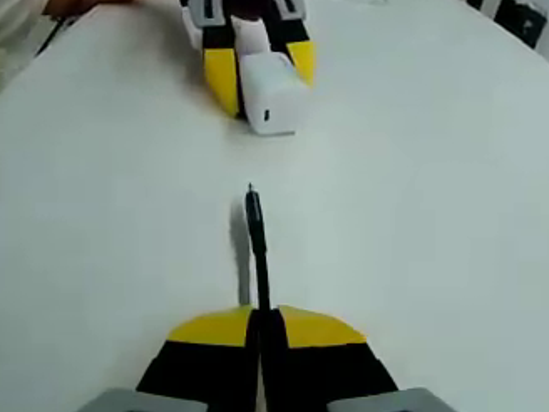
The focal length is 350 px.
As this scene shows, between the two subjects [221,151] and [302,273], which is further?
[221,151]

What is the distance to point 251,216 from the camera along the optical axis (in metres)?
0.155

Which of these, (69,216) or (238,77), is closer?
(69,216)

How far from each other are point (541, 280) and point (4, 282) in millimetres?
298

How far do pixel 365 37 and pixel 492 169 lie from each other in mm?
260

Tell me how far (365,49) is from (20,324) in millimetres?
419

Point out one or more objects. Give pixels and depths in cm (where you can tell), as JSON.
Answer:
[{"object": "dark cable", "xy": [255, 242]}, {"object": "adapter", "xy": [271, 97], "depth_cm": 20.3}]

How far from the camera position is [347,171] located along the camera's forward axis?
0.216 metres

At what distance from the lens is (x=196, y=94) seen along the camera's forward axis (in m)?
0.239

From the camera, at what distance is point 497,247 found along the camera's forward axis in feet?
0.647

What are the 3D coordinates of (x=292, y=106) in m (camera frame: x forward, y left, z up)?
(0.211, -0.011, 0.061)

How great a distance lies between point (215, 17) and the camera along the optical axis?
0.223 metres

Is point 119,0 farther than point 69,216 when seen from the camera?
Yes

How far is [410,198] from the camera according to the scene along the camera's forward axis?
0.692 feet

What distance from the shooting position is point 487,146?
287mm

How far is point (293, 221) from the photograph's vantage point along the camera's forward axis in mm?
179

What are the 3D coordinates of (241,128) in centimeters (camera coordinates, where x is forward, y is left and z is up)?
(22.3, 2.1, 5.0)

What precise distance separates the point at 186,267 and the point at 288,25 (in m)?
0.192
